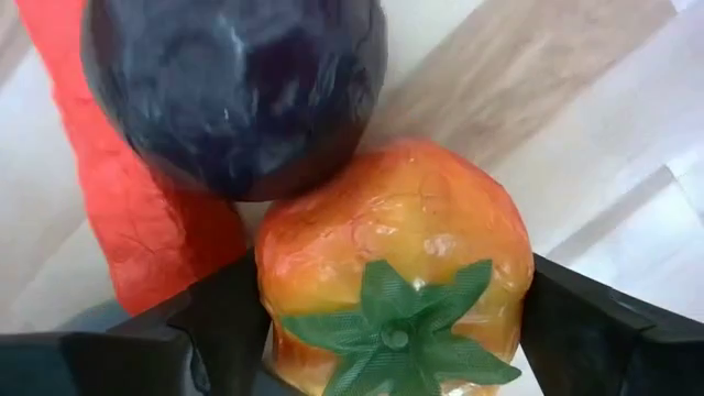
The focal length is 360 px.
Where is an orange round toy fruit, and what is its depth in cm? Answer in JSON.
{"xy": [397, 253], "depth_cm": 7.2}
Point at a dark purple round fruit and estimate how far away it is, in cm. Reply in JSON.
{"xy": [238, 89], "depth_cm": 5.9}
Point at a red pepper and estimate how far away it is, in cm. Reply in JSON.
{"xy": [133, 220], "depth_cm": 9.8}
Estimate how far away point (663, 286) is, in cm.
15.1
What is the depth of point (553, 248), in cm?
14.2
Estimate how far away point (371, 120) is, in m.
0.123
